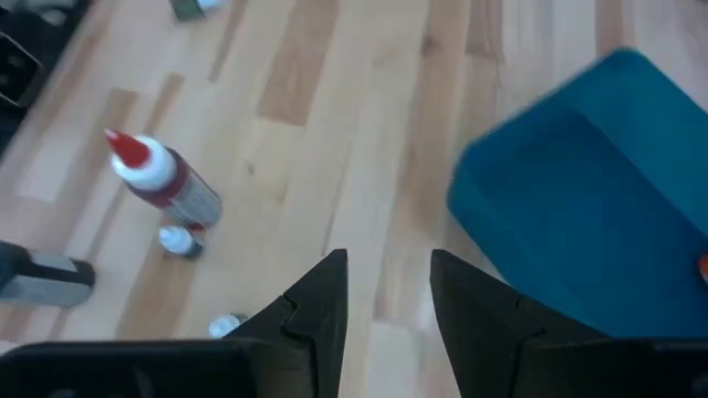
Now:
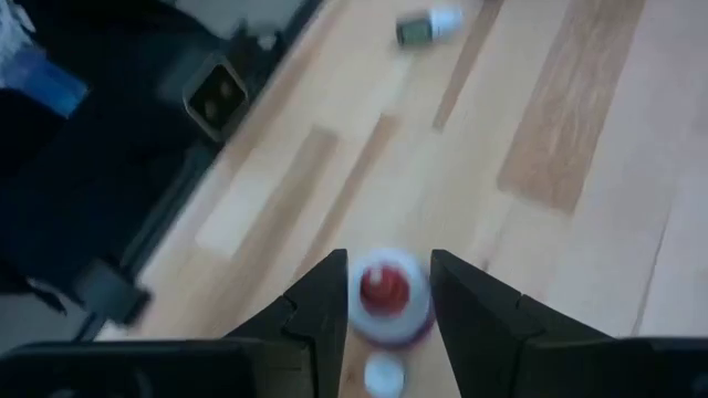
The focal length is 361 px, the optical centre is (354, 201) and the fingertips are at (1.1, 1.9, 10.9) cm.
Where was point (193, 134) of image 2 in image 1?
out of view
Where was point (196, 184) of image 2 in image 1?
[6, 147]
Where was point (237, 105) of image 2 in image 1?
[32, 75]
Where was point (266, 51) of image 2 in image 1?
[55, 27]
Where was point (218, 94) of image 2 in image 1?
[7, 65]
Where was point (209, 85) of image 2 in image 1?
out of view
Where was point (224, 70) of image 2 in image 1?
[8, 41]
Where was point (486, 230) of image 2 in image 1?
[250, 145]
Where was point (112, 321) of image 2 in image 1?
out of view
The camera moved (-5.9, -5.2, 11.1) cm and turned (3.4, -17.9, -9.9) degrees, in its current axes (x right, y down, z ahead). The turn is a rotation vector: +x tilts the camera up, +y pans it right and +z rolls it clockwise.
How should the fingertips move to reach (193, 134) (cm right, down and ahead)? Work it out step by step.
Match in image 1: out of view, so can't triangulate
Depth by eye ~ 26.1 cm
Right of the camera ~ -11.8 cm
Down from the camera ~ -4.9 cm
From the fingertips = (right, down, depth) - fingertips = (-11.8, -4.9, 26.1) - (1.1, 1.9, 10.9) = (-12.9, -6.8, 15.2) cm
Would closing now pinch that exact spot? no
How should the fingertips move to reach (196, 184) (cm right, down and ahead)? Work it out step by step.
Match in image 1: (6, 147)
Lens distortion: small
With the camera's turn undone = (6, 147) rotated by (-3.4, 17.9, 9.9) degrees = (188, 139)
Parallax in y = 139 - 184 = -45 px
Pixels from centre = 139 - 201 = -62 px
Depth = (focal length * move down - pixels from centre * move ahead) / parallax = (361 * (-5.2) - (-62) * 11.1) / (-45) = (-1877.2 - (-688.2)) / (-45) = -1189 / (-45) = 26.4 cm
Right of the camera ~ -11.7 cm
Down from the camera ~ -1.3 cm
From the fingertips = (right, down, depth) - fingertips = (-11.7, -1.3, 26.4) - (1.1, 1.9, 10.9) = (-12.8, -3.2, 15.5) cm
Would closing now pinch that exact spot? no
